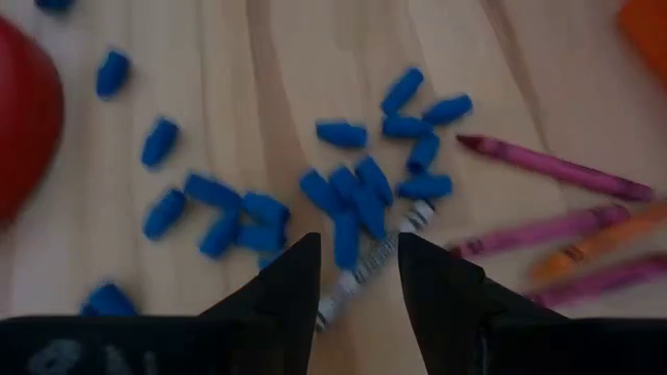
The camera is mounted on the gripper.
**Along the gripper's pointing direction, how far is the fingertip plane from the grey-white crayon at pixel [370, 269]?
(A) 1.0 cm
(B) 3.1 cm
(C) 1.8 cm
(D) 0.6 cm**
B

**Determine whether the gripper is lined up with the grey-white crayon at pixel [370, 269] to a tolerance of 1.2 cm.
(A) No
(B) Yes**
A

